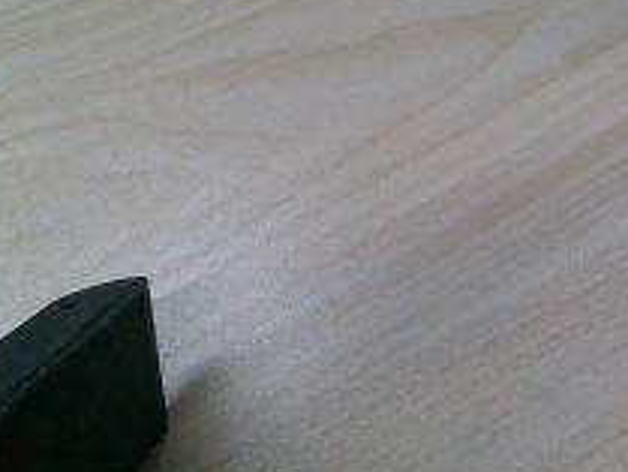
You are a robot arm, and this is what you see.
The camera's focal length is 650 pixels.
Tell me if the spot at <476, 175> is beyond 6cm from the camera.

yes

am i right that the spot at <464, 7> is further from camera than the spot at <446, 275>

yes

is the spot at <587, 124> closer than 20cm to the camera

yes

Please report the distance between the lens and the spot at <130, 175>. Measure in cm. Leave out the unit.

13.8

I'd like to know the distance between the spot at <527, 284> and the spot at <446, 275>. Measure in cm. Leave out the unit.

1.5

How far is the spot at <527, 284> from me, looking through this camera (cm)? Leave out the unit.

11.7

